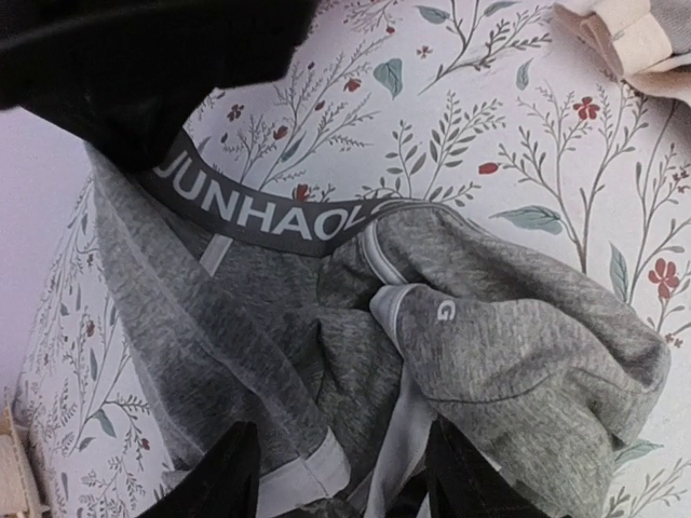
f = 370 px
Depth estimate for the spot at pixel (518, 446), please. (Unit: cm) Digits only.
8.6

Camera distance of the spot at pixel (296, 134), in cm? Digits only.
22.1

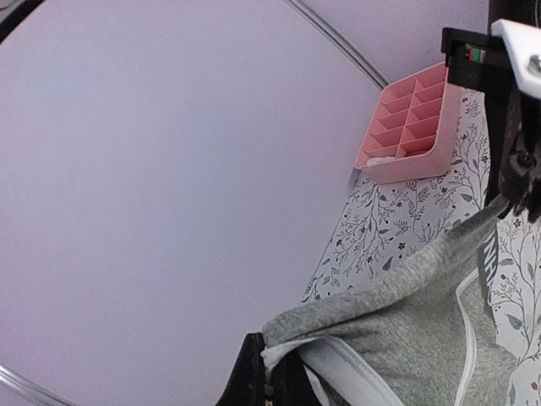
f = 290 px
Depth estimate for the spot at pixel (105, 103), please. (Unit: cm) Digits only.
50.9

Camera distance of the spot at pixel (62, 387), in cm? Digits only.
41.6

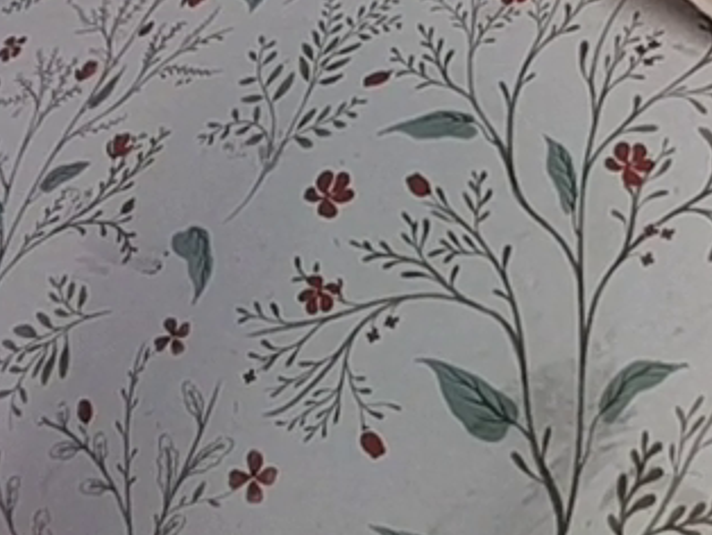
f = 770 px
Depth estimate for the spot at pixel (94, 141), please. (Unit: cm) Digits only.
29.2

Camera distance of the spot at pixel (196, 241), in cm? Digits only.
25.6

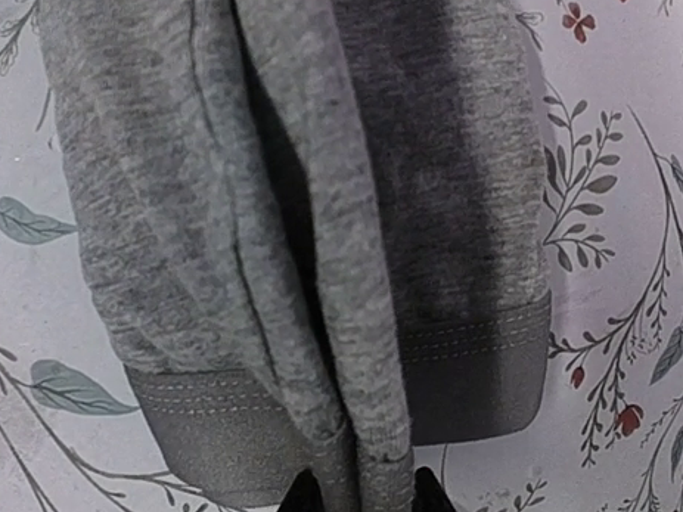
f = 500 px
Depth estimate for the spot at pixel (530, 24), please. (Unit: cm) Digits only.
12.7

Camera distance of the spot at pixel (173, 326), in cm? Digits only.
8.7

